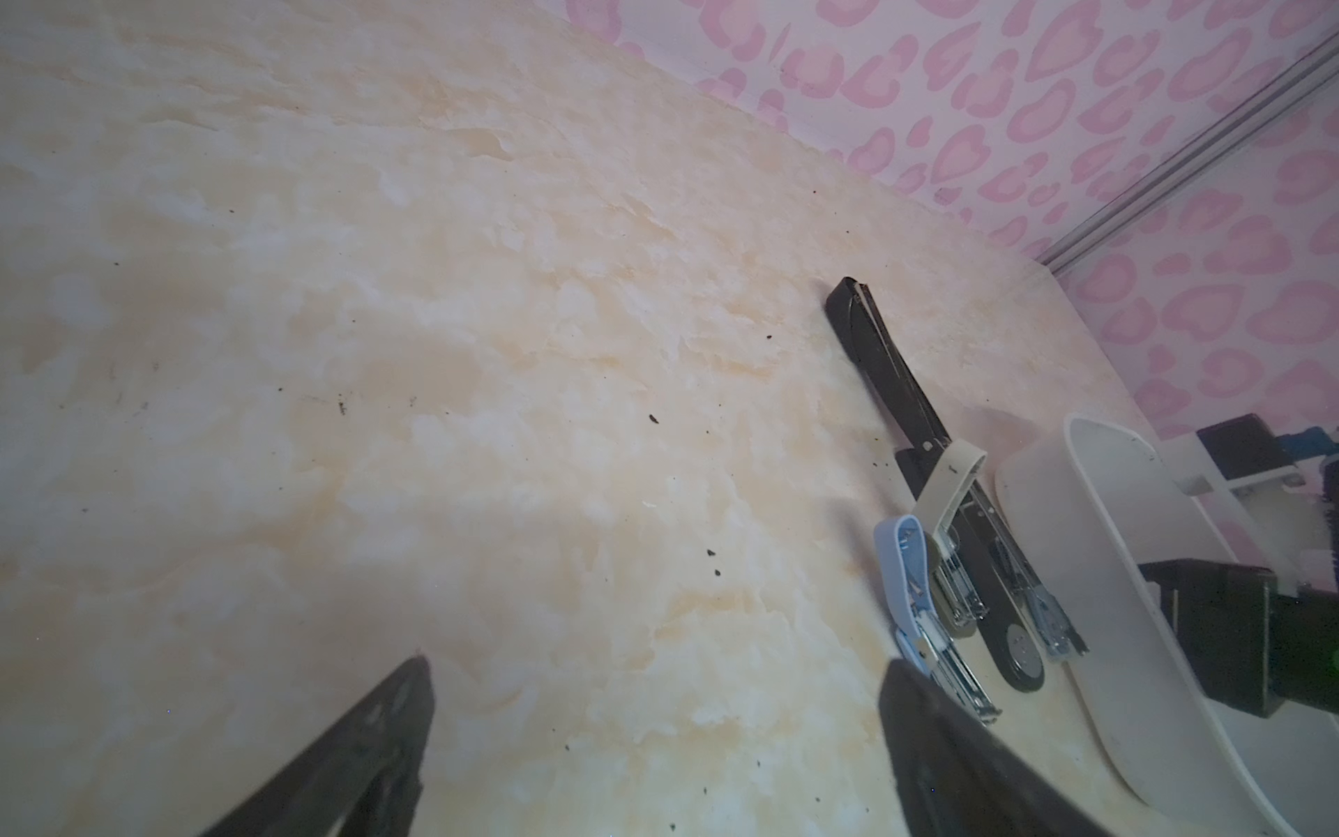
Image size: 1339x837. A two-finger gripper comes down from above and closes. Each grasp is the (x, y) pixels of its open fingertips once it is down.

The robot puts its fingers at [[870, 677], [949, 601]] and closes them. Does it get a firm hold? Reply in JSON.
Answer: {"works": false, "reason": "blocked"}

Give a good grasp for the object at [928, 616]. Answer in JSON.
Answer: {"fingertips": [[851, 611], [971, 658]]}

